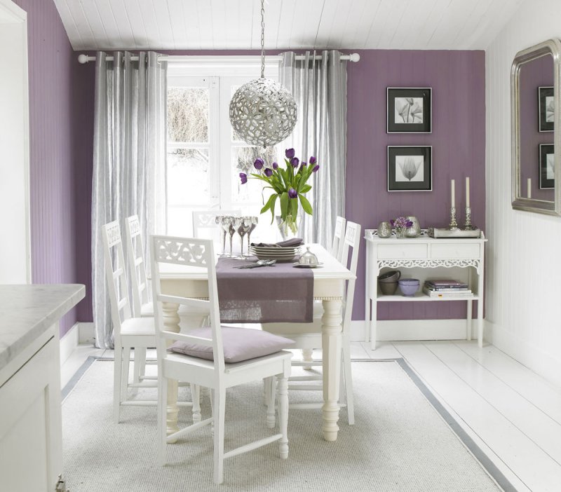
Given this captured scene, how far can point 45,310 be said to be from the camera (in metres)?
1.27

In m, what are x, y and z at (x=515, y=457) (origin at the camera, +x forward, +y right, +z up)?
(2.89, 1.02, -0.92)

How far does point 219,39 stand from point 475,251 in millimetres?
2386

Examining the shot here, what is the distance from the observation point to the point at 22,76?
3693 mm

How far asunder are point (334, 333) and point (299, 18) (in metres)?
2.46

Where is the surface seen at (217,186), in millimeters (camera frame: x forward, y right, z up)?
(5035, -476, 455)

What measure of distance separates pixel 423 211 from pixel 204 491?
3057mm

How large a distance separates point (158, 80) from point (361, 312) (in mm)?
2289

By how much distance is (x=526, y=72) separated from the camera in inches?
166

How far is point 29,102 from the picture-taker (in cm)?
386

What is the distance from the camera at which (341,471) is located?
278 centimetres

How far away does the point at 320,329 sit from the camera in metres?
3.30

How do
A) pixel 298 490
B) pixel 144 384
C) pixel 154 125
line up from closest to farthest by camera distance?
pixel 298 490
pixel 144 384
pixel 154 125

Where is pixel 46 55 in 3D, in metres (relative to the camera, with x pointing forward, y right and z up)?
(4.18, -1.47, 1.20)

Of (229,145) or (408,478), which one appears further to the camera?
(229,145)

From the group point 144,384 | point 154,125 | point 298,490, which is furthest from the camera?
point 154,125

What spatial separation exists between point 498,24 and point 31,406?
14.1 ft

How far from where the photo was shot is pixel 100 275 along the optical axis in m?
4.79

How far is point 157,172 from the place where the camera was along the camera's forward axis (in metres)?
4.84

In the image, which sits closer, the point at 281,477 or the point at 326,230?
the point at 281,477

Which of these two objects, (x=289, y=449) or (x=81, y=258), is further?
(x=81, y=258)

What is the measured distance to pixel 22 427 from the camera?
3.93ft

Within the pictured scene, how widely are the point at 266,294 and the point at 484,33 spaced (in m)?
2.87
